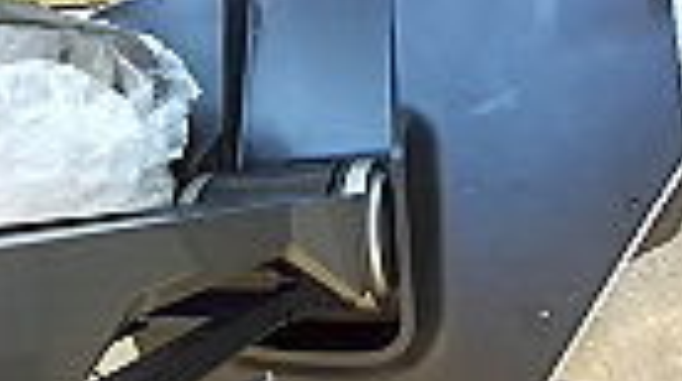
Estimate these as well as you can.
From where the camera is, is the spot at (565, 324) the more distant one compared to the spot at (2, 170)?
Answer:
yes
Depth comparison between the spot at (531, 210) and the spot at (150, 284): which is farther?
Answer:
spot at (531, 210)
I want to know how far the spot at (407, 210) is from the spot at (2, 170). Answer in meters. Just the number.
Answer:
0.285
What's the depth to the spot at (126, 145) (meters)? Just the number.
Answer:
0.334
